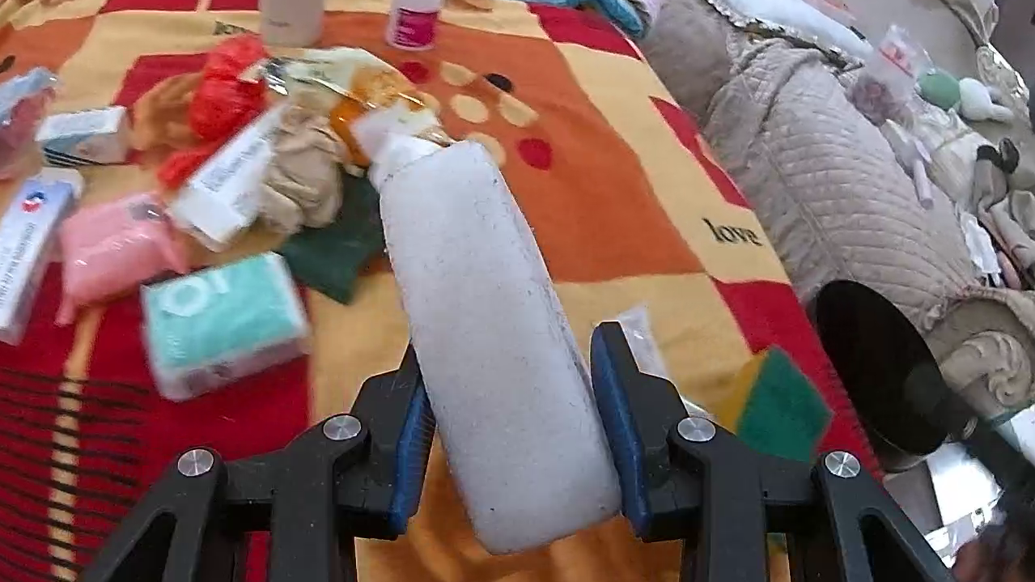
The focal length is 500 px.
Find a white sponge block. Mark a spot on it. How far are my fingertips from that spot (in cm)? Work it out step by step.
Where the fingertips would meet: at (516, 348), depth ≈ 13.1 cm
White sponge block: at (522, 435), depth ≈ 8.4 cm
Forward = object depth − fingertip depth = 8.4 − 13.1 = -4.7 cm
Right of the fingertips ≈ 0.1 cm
Down from the fingertips ≈ 0.5 cm
Total distance = √(forward² + right² + down²) = √((-4.7)² + 0.1² + 0.5²) = 4.7 cm
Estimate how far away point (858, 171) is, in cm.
86.6
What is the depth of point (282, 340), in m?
0.201
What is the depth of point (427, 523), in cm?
18.0
